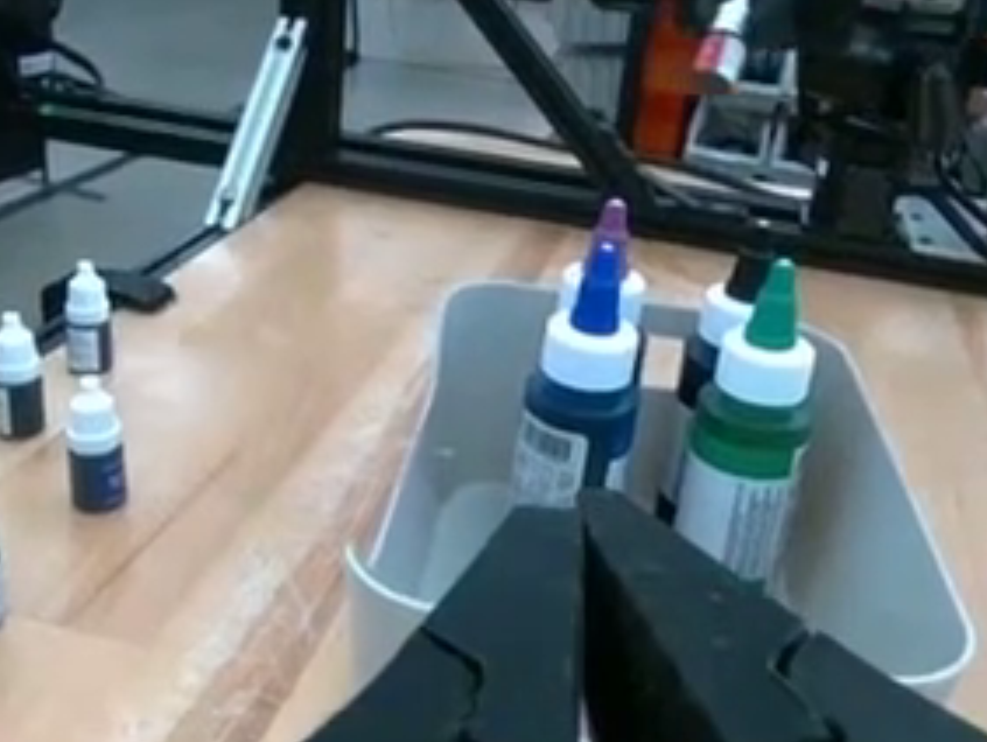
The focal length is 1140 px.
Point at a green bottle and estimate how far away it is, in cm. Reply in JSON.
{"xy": [750, 425], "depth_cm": 33.1}
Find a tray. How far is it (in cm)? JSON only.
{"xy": [866, 582], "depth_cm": 29.9}
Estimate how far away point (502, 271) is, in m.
0.64
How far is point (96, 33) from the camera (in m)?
3.76
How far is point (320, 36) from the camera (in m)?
0.72
